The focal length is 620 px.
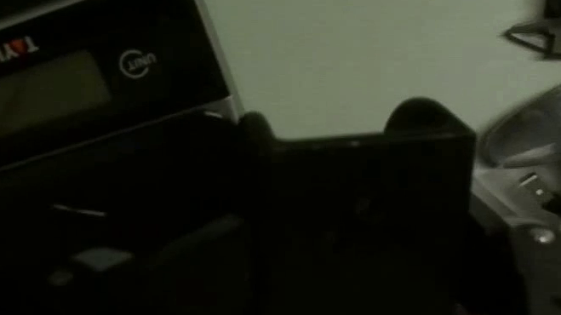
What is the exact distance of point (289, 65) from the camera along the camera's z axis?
247 millimetres

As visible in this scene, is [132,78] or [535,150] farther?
[535,150]

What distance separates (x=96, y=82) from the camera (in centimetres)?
22.3

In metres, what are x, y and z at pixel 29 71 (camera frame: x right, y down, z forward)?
(-0.093, -0.032, 0.222)

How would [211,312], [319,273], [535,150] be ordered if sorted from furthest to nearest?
[535,150], [319,273], [211,312]

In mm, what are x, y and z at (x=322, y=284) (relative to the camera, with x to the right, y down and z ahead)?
(9, 27, 139)

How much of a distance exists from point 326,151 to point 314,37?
0.395ft

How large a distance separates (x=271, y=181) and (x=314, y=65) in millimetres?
125

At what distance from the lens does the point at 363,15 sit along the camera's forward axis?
0.778ft

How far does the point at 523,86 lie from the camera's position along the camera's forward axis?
0.24m

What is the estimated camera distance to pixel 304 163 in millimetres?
129

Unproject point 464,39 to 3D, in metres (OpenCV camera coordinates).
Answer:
(0.068, -0.044, 0.239)

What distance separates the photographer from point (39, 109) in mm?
228

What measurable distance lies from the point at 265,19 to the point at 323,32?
0.02 metres

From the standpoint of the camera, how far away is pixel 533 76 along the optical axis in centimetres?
24.3

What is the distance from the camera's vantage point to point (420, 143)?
13.3 cm

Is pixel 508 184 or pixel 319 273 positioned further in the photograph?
pixel 508 184

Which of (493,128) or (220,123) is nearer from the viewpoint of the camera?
(220,123)

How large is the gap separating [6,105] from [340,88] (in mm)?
130

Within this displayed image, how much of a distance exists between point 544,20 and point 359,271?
14.1 centimetres

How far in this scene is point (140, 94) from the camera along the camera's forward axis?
0.23m

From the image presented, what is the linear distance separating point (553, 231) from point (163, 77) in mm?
137

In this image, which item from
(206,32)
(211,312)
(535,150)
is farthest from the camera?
(535,150)
